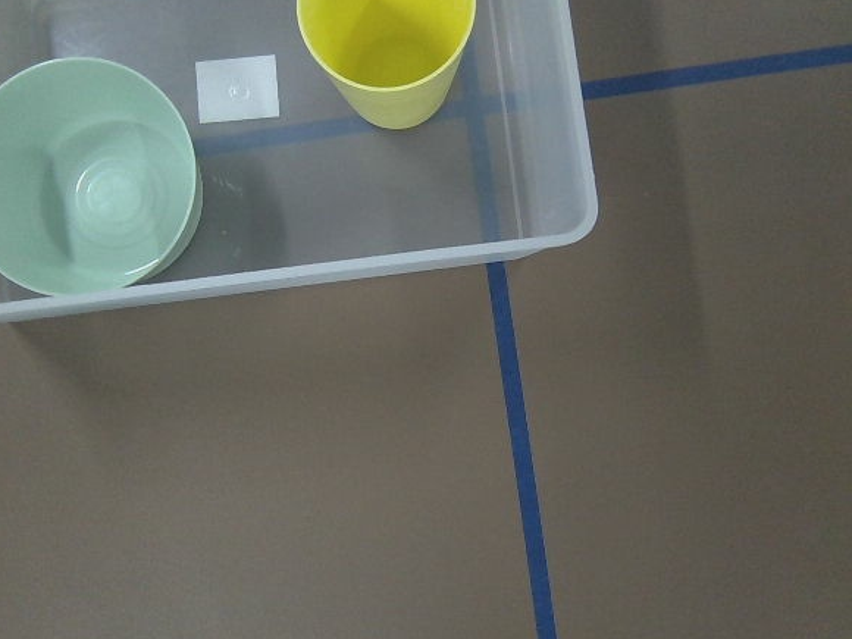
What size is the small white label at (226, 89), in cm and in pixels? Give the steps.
True size ≈ 4.4 cm
Opposite edges: (198, 92), (277, 85)
Size in the image = √((277 − 198)² + (92 − 85)²) = 79 px
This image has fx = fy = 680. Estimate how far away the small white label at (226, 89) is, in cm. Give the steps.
Distance from the camera = focal length × true size ÷ size in the image = 680 × 4.4 ÷ 79 = 37.9 cm
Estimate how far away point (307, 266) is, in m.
0.275
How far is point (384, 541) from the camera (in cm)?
36.6
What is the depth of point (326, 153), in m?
0.373
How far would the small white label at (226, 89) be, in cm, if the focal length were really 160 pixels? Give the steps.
Distance from the camera = focal length × true size ÷ size in the image = 160 × 4.4 ÷ 79 = 8.9 cm
